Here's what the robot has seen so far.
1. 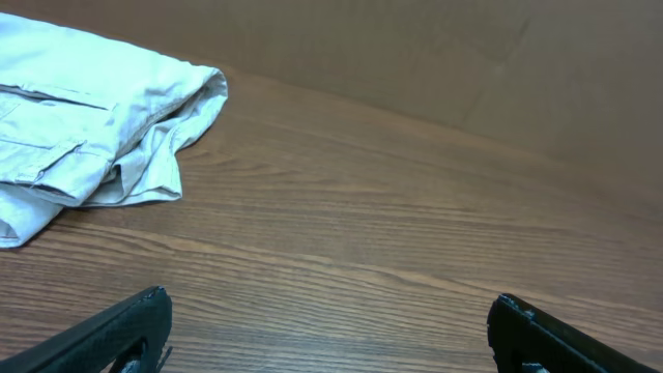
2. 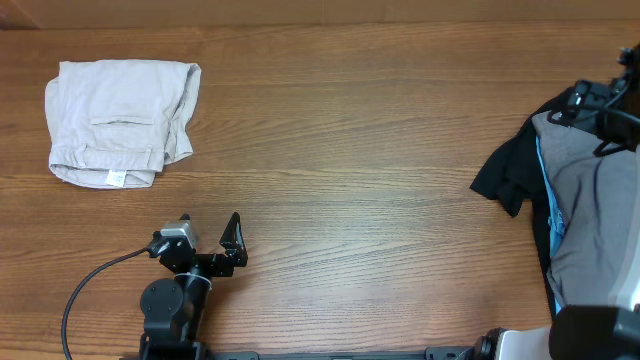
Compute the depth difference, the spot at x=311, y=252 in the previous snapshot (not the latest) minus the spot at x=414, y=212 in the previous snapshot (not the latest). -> -9.4 centimetres.
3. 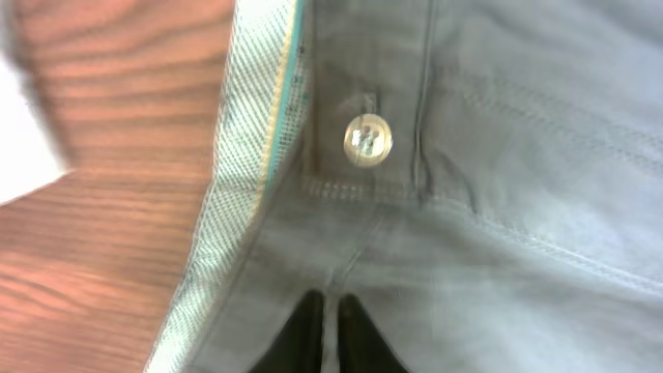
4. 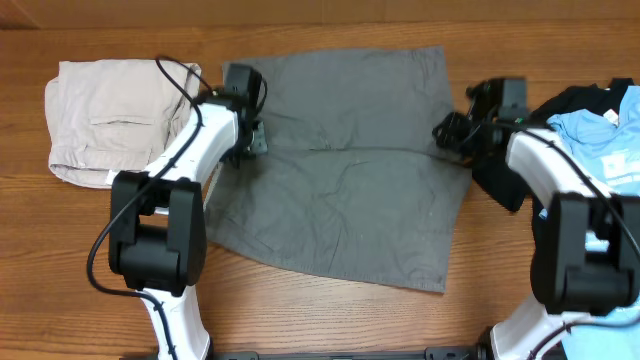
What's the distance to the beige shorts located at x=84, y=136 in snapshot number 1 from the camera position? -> 25.6 centimetres.
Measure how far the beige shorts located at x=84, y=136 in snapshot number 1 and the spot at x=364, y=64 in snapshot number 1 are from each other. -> 42.1 centimetres.
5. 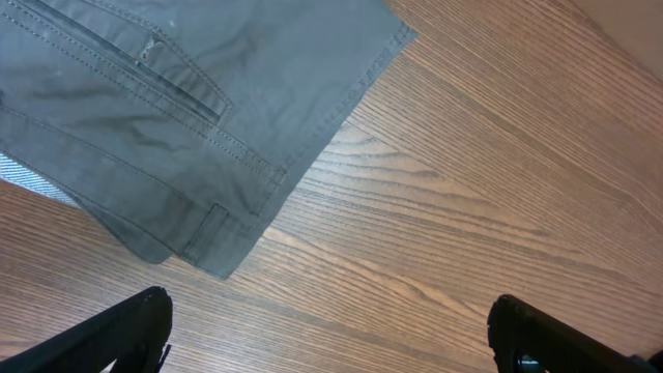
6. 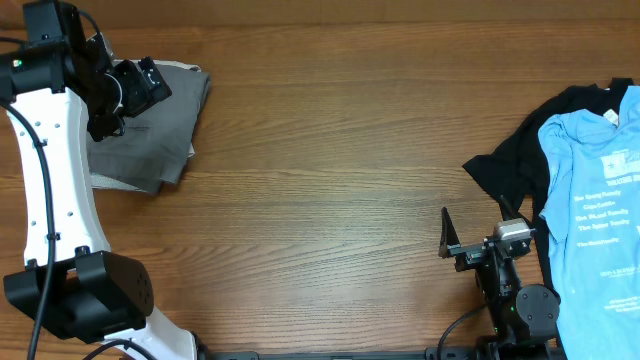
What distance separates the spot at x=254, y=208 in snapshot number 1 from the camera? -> 31.4 centimetres.
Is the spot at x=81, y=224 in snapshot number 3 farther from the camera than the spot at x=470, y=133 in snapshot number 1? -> Nope.
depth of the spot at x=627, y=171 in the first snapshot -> 74.6 centimetres.
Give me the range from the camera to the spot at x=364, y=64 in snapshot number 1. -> 55.8 centimetres.
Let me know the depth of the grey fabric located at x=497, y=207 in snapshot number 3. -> 12.3 centimetres.
